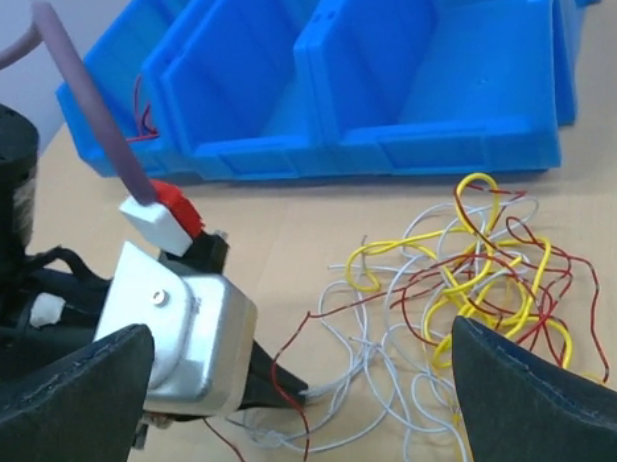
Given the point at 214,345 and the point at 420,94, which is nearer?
the point at 214,345

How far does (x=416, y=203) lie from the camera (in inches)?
14.76

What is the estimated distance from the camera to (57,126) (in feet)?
2.81

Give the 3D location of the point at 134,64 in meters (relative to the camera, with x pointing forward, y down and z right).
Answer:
(0.576, -0.179, -0.188)

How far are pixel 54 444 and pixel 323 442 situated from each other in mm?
228

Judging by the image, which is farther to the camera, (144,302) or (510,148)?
(510,148)

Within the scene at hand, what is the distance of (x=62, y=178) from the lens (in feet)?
2.28

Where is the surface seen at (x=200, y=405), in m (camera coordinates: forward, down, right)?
(0.166, 0.057, -0.035)

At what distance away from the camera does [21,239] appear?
208 mm

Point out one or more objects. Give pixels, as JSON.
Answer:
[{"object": "cables", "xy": [463, 283]}]

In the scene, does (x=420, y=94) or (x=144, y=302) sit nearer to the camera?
(x=144, y=302)

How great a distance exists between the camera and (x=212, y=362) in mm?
160

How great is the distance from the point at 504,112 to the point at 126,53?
396 millimetres

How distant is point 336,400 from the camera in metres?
0.31

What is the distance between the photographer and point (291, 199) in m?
0.45

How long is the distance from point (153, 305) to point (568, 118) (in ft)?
1.00

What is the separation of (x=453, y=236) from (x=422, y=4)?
24.0 centimetres

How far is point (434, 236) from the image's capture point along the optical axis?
331 millimetres
